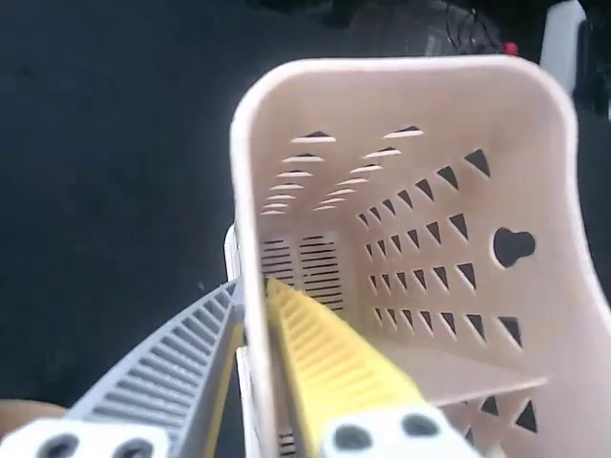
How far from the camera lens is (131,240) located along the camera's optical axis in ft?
0.748

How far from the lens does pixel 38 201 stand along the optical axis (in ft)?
0.743

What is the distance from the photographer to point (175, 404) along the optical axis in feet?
0.267

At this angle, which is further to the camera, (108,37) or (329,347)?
(108,37)

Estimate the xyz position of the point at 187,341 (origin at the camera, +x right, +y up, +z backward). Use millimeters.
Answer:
(-24, -26, -97)

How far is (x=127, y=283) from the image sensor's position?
0.224 metres

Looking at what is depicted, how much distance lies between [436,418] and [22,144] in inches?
9.54

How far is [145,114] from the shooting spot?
0.793ft

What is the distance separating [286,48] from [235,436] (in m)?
0.218

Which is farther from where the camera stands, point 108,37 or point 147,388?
point 108,37

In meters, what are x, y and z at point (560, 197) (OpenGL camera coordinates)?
(0.067, 0.006, -0.110)

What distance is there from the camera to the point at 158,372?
0.287 feet

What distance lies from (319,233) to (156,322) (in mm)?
96

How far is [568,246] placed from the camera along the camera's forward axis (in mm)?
109

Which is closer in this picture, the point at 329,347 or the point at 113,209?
the point at 329,347

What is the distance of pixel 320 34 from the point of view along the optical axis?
0.268m

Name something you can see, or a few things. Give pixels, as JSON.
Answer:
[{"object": "basket", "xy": [458, 316]}]

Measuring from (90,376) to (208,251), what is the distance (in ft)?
0.272
